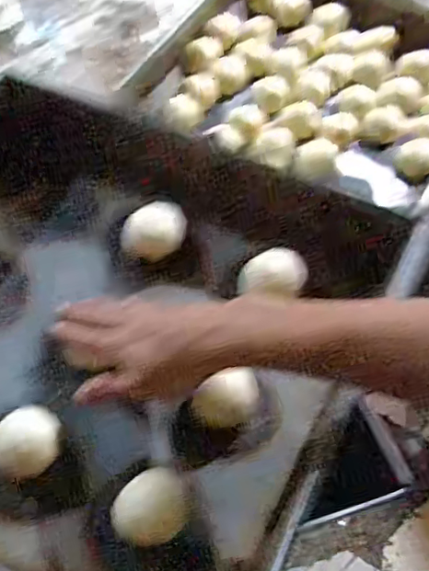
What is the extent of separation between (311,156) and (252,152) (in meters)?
0.08

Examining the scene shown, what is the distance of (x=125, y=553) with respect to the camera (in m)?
0.36

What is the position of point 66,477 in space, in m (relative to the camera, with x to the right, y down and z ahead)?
(-0.113, 0.148, 0.372)

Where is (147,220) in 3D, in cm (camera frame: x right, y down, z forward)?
(-6.5, -5.3, 50.7)

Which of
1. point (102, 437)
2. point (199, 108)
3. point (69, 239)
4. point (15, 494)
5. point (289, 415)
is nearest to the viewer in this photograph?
point (15, 494)

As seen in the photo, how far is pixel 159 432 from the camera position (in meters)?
0.41

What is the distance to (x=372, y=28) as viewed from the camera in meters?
0.97

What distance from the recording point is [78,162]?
0.53 metres

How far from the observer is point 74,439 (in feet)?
1.26

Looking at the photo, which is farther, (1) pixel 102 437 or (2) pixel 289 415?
(2) pixel 289 415

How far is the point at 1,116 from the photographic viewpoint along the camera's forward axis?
504 mm

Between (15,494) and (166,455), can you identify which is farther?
(166,455)

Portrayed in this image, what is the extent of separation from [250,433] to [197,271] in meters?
0.18

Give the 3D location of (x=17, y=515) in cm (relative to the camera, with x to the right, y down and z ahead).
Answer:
(-14.4, 16.8, 34.2)

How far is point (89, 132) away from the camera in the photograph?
0.53m

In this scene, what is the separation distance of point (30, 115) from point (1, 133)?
0.03 meters

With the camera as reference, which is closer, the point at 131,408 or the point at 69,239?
the point at 131,408

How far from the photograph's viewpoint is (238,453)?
413 mm

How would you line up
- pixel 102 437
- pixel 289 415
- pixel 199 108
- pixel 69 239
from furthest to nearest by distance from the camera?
pixel 199 108 > pixel 69 239 > pixel 289 415 > pixel 102 437

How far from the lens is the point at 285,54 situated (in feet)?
2.92

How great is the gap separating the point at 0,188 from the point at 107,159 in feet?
0.34

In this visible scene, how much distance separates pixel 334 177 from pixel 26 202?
1.495 feet

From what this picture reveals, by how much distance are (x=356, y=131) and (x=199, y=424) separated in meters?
0.60
